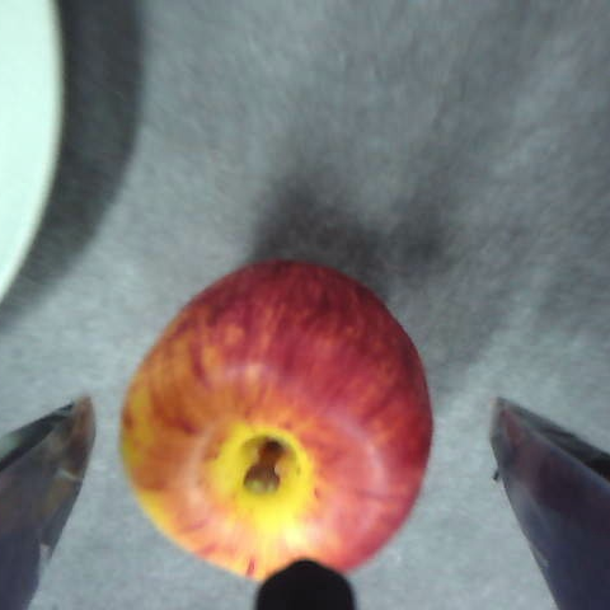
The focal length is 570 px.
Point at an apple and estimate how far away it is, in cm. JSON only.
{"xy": [278, 418], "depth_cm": 11.2}
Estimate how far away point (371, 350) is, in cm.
11.5
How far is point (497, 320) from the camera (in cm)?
16.9
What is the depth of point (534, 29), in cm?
15.3
